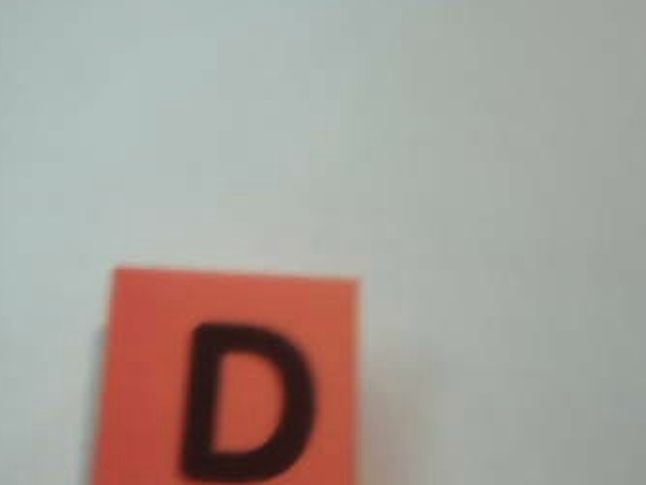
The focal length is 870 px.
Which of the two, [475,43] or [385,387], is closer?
[385,387]

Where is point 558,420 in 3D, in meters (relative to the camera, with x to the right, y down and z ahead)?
(0.060, 0.045, 0.224)

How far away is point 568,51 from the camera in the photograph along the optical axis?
270mm

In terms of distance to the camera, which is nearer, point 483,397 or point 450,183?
point 483,397

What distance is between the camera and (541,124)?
0.258m

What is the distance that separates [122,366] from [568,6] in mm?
186

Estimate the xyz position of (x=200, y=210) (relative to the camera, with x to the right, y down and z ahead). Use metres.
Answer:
(-0.033, -0.008, 0.232)

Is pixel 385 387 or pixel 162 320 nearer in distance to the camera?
pixel 162 320

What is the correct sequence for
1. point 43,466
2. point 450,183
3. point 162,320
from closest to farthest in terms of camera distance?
point 162,320
point 43,466
point 450,183

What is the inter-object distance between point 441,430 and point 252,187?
81 mm

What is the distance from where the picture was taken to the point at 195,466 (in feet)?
0.513

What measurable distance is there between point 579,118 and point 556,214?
32 millimetres

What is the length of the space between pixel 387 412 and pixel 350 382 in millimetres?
54

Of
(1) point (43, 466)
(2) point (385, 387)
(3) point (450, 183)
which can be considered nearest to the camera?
(1) point (43, 466)

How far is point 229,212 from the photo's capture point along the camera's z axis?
23.3 centimetres

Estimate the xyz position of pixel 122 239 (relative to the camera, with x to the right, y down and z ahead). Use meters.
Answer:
(-0.052, -0.001, 0.225)

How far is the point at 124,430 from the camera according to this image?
0.157m

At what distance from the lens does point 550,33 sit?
0.272m

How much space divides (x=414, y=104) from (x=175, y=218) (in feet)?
0.251

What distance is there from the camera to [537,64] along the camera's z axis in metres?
0.266

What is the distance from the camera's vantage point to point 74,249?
0.729 ft

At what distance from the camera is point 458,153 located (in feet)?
0.822

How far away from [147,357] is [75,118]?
98 mm
